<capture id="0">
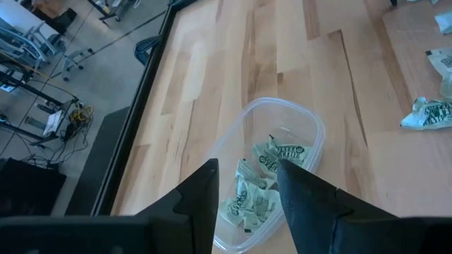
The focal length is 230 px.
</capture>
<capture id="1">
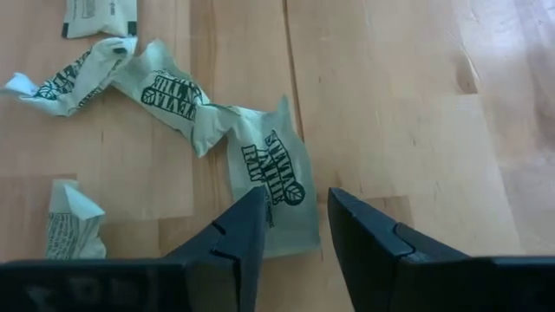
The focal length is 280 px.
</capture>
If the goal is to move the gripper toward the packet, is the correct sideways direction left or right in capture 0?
right
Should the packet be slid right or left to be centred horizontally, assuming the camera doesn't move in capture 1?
right
